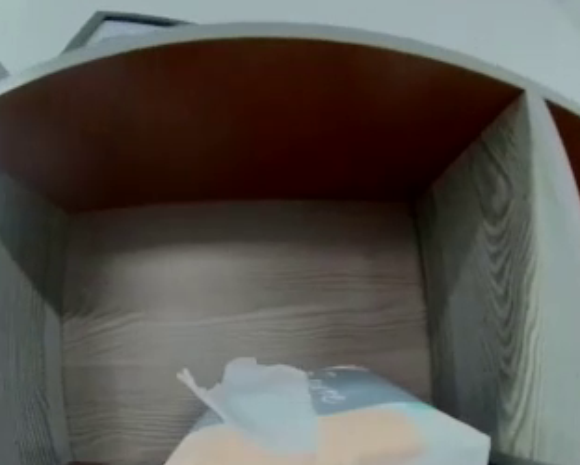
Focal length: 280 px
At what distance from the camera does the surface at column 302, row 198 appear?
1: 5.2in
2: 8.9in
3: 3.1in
2
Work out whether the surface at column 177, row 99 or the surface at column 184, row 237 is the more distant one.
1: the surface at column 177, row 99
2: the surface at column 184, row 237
2
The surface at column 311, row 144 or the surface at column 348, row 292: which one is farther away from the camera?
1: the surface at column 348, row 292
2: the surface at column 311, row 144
1
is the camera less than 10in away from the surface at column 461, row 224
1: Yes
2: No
1
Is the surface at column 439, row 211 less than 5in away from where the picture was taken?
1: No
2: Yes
1
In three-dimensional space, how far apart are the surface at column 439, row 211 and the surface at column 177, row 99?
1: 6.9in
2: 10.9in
1
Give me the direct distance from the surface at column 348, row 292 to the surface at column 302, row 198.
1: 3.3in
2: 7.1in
1
